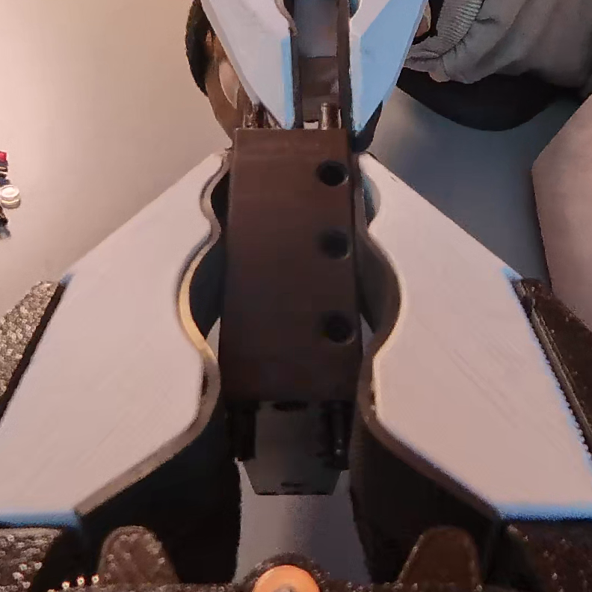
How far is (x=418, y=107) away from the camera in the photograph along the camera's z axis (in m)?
0.371

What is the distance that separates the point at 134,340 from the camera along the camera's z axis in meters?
0.086

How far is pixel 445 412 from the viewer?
76 millimetres

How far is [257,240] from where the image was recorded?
109mm

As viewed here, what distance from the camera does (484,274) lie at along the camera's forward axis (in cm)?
9.7

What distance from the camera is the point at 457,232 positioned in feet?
0.349

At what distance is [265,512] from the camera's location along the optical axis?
0.673 ft

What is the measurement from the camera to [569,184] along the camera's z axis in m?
0.294

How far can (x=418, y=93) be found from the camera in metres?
0.369
